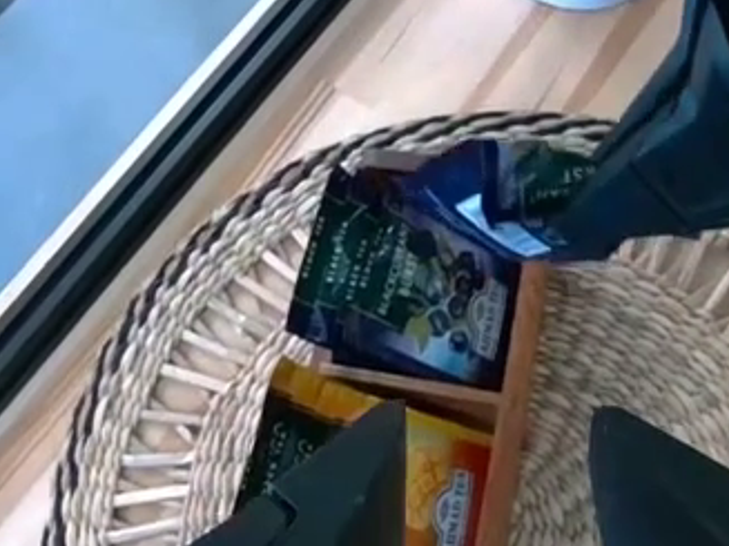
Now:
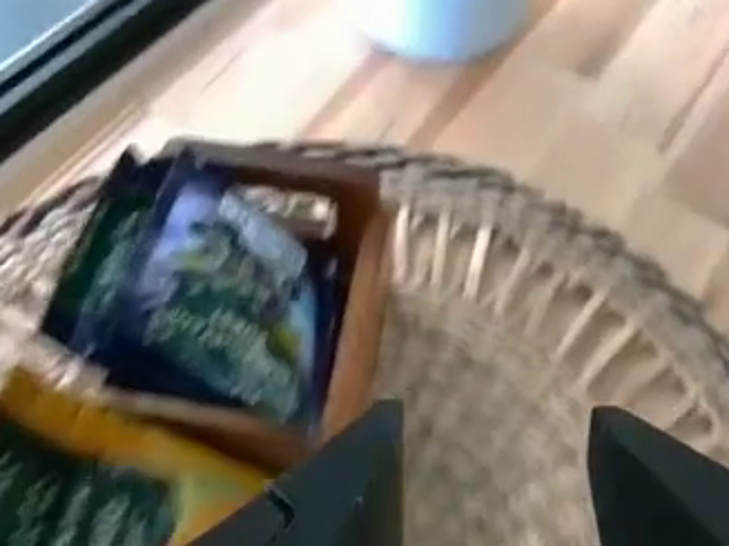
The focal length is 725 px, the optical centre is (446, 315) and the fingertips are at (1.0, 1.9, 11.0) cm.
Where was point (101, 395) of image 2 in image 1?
[335, 373]
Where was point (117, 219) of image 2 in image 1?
[331, 229]
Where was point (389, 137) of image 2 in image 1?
[549, 97]
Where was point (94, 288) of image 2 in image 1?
[322, 286]
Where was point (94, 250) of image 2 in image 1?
[318, 257]
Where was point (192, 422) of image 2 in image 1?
[400, 388]
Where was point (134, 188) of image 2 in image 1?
[343, 201]
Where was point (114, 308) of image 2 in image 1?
[338, 303]
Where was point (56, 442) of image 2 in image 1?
[311, 411]
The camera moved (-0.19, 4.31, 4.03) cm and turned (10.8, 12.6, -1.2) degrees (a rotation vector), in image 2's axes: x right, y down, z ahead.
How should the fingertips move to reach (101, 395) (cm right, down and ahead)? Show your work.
Same point in image 1: (335, 373)
Lens distortion: small
Corrected for the turn = (335, 373) rotated by (-10.8, -12.6, 1.2) degrees = (153, 519)
Disparity in y = 519 - 395 = 124 px
Pixels from centre = 519 - 315 = 204 px
Depth = (focal length * move down - pixels from centre * move ahead) / disparity = (725 * 4.31 - 204 * 4.03) / 124 = (3124.75 - 822.12) / 124 = 2302.63 / 124 = 18.6 cm
Right of the camera = (x - centre x) * depth / focal length = (101 - 446) * 18.6 / 725 = -8.9 cm
Down from the camera = (y - centre y) * depth / focal length = (395 - 315) * 18.6 / 725 = 2.1 cm
Offset = (right, down, depth) - fingertips = (-8.9, 2.1, 18.6) - (1.0, 1.9, 11.0) = (-9.9, 0.2, 7.6) cm
Between the fingers? no
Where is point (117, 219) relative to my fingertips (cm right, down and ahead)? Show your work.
Same point in image 1: (331, 229)
Lens distortion: small
Corrected for the turn = (331, 229) rotated by (-10.8, -12.6, 1.2) degrees = (160, 361)
Disparity in y = 361 - 219 = 142 px
Pixels from centre = 361 - 315 = 46 px
Depth = (focal length * move down - pixels from centre * move ahead) / disparity = (725 * 4.31 - 46 * 4.03) / 142 = (3124.75 - 185.38) / 142 = 2939.37 / 142 = 20.7 cm
Right of the camera = (x - centre x) * depth / focal length = (117 - 446) * 20.7 / 725 = -9.4 cm
Down from the camera = (y - centre y) * depth / focal length = (219 - 315) * 20.7 / 725 = -2.7 cm
Offset = (right, down, depth) - fingertips = (-9.4, -2.7, 20.7) - (1.0, 1.9, 11.0) = (-10.4, -4.6, 9.7) cm
Between the fingers? no
